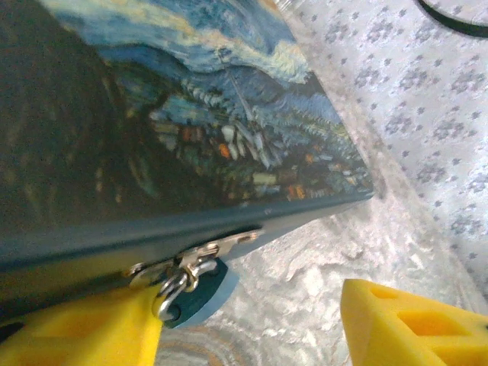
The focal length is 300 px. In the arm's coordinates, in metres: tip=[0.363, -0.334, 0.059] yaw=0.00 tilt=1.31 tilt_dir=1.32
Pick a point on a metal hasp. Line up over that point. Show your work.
Metal hasp: pixel (199, 256)
Spot straight below the gripper: (180, 327)
Error right in the image: about -0.024 m (as if seen from straight overhead; perspective puts the point's pixel right of the landing spot)
Error up in the image: about 0.002 m
Image right, in the arm's axes = (cos(yaw), sin(yaw)) = (cos(0.00), sin(0.00)) = (1.000, 0.000)
Image up, in the arm's axes = (-sin(yaw), cos(yaw)) = (0.000, 1.000)
Move = error right * image right + error up * image up = -0.024 * (1.000, 0.000) + 0.002 * (0.000, 1.000) = (-0.024, 0.002) m
Goal = tip + move = (0.363, -0.334) + (-0.024, 0.002) = (0.339, -0.332) m
Length of the move = sqrt((-0.024)^2 + 0.002^2) = 0.024 m
Lined up before moving (within 0.02 m)? 0.024 >= 0.02, so no
